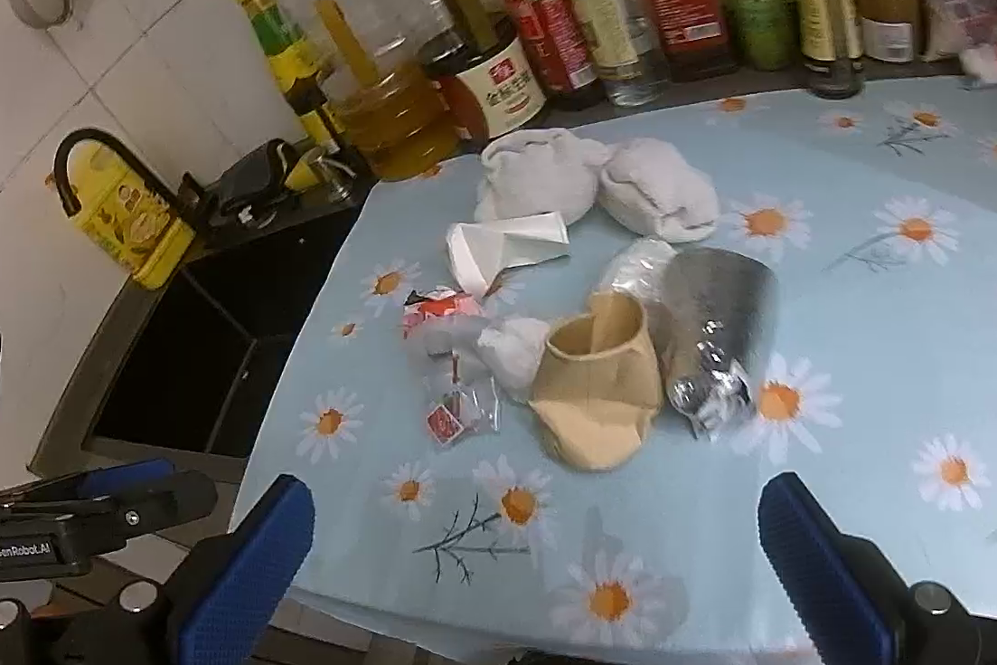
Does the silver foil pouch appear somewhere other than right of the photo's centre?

no

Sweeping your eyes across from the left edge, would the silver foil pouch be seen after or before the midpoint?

after

